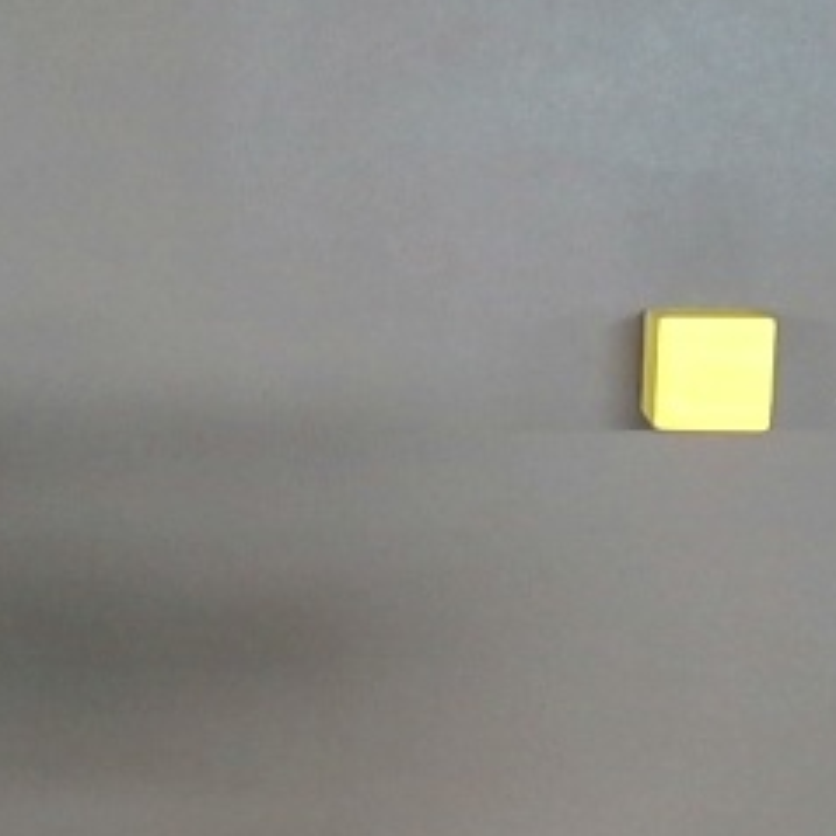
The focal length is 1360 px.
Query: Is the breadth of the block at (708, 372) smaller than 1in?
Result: No.
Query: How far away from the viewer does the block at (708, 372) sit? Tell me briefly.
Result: From the viewpoint of this photo, the block at (708, 372) is 578mm away.
